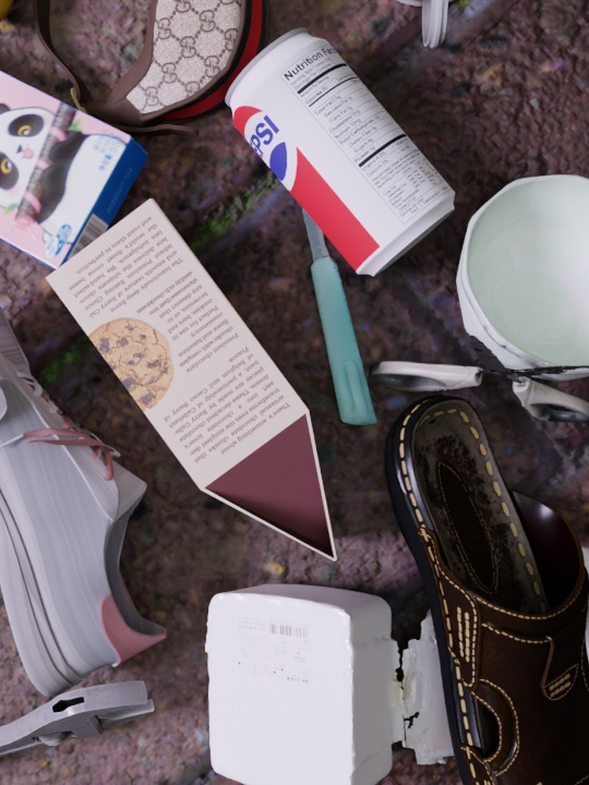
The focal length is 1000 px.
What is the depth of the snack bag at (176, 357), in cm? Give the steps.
Edges: (99, 238), (335, 559)
Actual span ≈ 22.4 cm
Span in the image = √((335 - 99)² + (559 - 238)²) = 398 px
Distance = focal length · actual span / span in the image = 1000 · 22.4 / 398 = 56.3 cm
